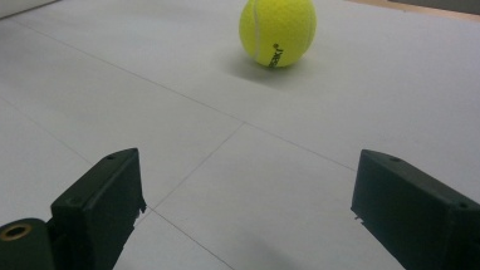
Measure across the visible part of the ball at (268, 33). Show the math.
Physical size ≈ 6.3 cm
Edges: (239, 33), (314, 33)
Apparent size = 314 − 239 = 75 px
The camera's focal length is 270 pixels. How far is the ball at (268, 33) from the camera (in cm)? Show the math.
Distance = focal length × physical size / apparent size = 270 × 6.3 / 75 = 22.7 cm
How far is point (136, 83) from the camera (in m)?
0.245
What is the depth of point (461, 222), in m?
0.056
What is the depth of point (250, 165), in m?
0.174
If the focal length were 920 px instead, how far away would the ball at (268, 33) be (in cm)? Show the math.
Distance = focal length × physical size / apparent size = 920 × 6.3 / 75 = 77.3 cm
